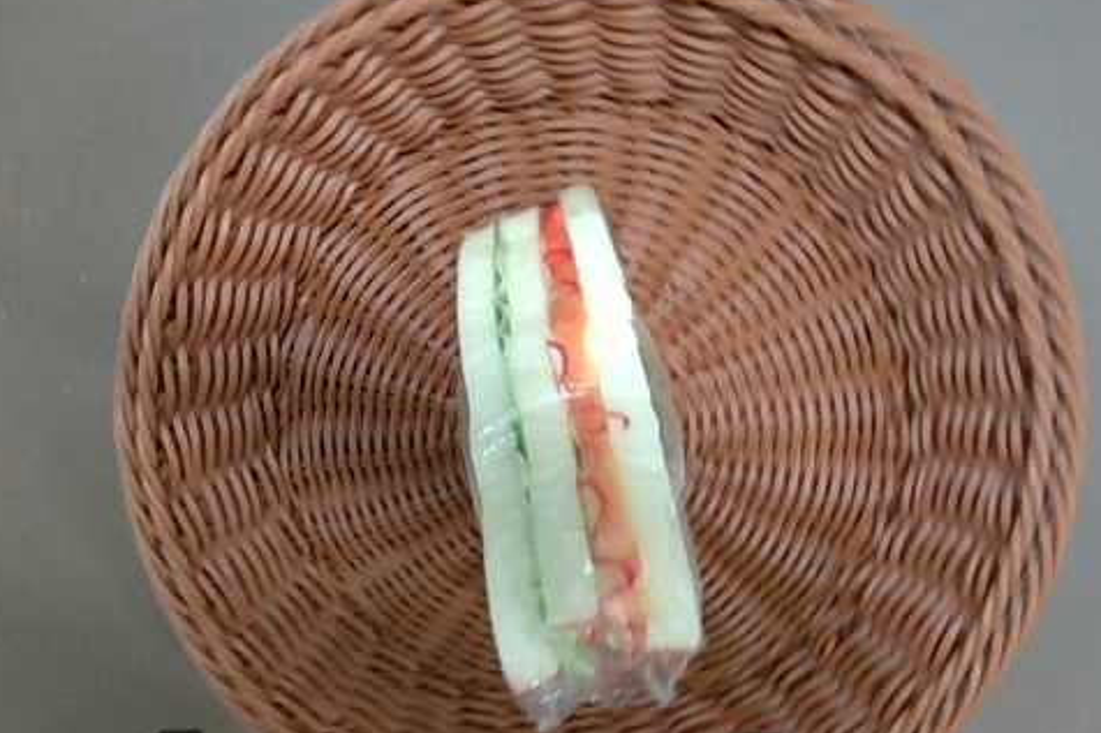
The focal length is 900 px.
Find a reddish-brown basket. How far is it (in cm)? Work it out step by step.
Pixel: (845, 269)
Edge pixels: (206, 127), (995, 673)
Size in the image = √((995 − 206)² + (673 − 127)²) = 959 px
Physical size ≈ 28.6 cm
Distance from the camera = focal length × physical size ÷ size in the image = 900 × 28.6 ÷ 959 = 26.8 cm
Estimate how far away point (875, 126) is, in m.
0.254
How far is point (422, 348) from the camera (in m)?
0.307
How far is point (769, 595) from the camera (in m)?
0.320
